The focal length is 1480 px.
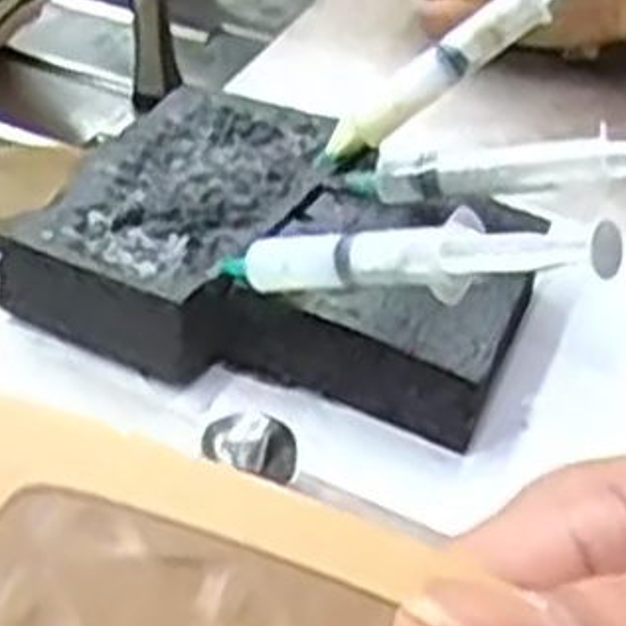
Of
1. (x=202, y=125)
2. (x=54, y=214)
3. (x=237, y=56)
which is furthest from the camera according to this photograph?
(x=237, y=56)

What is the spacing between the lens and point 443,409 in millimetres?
462

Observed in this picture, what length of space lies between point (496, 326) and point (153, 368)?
112 millimetres

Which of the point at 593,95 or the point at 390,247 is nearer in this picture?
the point at 390,247

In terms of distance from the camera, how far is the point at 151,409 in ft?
1.57

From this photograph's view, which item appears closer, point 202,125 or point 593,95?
point 202,125

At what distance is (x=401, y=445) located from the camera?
0.47 meters

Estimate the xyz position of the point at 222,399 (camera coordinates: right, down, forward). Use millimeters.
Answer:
(-29, 28, 480)

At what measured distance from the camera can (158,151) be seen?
0.54 m

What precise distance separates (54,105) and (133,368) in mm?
315

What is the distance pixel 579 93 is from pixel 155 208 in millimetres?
238

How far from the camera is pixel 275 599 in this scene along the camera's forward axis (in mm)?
153

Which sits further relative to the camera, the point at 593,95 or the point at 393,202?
the point at 593,95

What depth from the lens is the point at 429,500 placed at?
18.49 inches

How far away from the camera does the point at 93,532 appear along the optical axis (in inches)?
5.73

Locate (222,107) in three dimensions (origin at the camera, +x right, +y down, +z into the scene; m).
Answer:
(-0.034, -0.078, 0.564)

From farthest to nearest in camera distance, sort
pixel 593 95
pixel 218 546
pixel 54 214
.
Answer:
pixel 593 95, pixel 54 214, pixel 218 546

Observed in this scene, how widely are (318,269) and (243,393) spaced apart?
58 mm

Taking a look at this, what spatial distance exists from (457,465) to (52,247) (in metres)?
0.15

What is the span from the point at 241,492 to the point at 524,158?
1.161ft

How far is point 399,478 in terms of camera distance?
47.2cm

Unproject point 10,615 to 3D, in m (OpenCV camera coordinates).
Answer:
(-0.026, 0.026, 0.130)

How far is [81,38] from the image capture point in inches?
32.04
